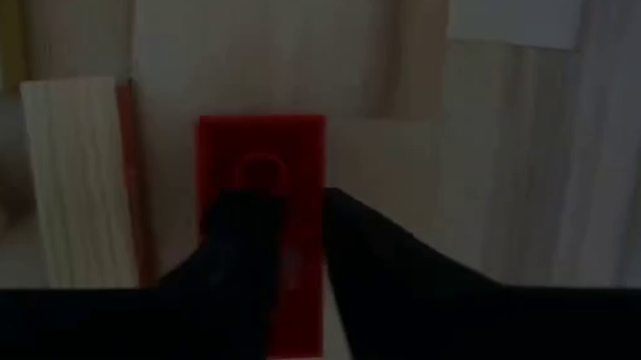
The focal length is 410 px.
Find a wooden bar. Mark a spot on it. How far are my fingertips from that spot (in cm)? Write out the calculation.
Where the fingertips would meet: at (301, 203), depth ~ 10.9 cm
Wooden bar: at (78, 177), depth ~ 10.4 cm
Forward = object depth - fingertip depth = 10.4 - 10.9 = -0.5 cm
Right of the fingertips ~ -5.7 cm
Down from the fingertips ~ -0.7 cm
Straight-line distance = sqrt(forward**2 + right**2 + down**2) = sqrt((-0.5)**2 + (-5.7)**2 + (-0.7)**2) = 5.8 cm
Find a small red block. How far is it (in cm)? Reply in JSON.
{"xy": [261, 162], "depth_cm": 9.8}
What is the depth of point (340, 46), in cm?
11.7
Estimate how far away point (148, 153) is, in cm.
11.6
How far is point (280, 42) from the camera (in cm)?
11.6
